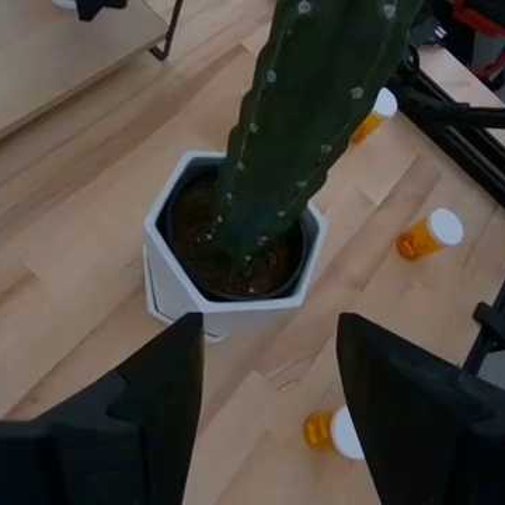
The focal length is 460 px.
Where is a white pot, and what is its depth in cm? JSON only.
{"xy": [177, 299], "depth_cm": 34.5}
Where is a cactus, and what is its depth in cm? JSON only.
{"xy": [333, 54], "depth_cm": 18.4}
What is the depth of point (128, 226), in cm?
46.5
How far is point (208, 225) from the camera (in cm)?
34.1
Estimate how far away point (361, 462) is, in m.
0.464
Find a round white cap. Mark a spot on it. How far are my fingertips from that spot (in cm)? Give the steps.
Where the fingertips would meet: pixel (276, 336), depth ≈ 11.0 cm
Round white cap: pixel (445, 225), depth ≈ 51.6 cm
Ahead = object depth - fingertip depth = 51.6 - 11.0 = 40.6 cm
Right of the fingertips ≈ 23.1 cm
Down from the fingertips ≈ -5.5 cm
Distance = √(ahead² + right² + down²) = √(40.6² + 23.1² + (-5.5)²) = 47.0 cm
